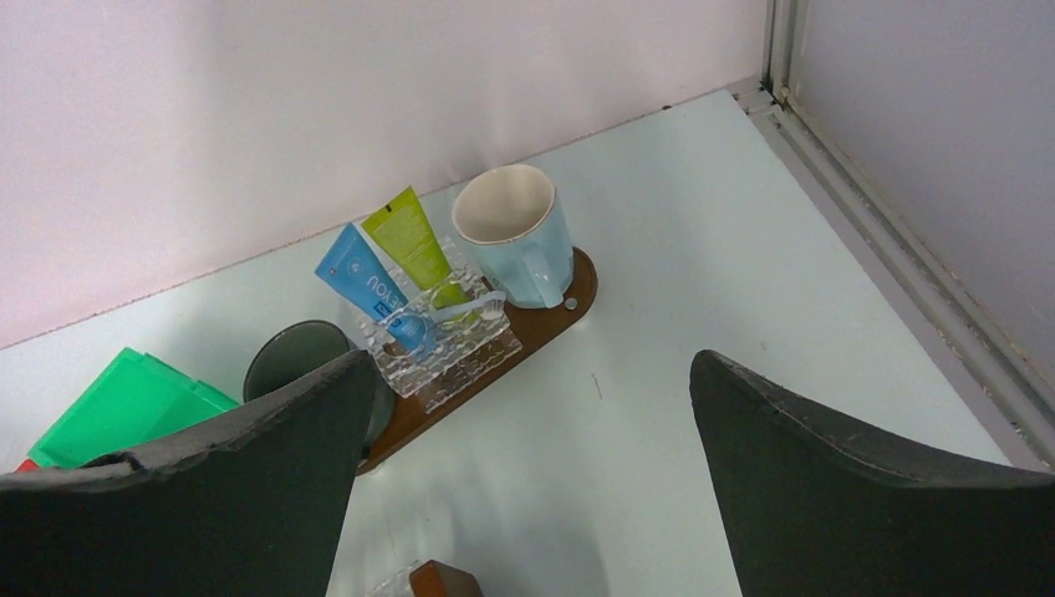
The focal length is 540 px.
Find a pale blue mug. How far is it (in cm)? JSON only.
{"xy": [506, 214], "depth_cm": 43.6}
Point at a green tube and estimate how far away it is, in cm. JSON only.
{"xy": [397, 226], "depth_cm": 39.0}
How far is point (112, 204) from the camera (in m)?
0.605
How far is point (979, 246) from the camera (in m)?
0.412
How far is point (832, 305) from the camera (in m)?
0.427
